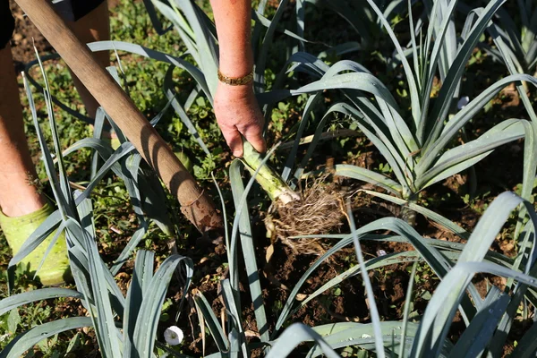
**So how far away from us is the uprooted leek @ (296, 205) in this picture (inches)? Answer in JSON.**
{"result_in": 60.8}

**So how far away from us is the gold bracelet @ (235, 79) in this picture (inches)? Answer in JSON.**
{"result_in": 55.5}

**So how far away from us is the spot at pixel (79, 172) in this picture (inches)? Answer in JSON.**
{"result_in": 76.4}

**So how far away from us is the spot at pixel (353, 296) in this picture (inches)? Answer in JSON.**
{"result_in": 61.2}

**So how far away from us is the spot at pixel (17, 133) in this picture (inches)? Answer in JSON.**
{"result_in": 64.3}

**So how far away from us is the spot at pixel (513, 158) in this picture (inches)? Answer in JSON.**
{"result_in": 71.2}

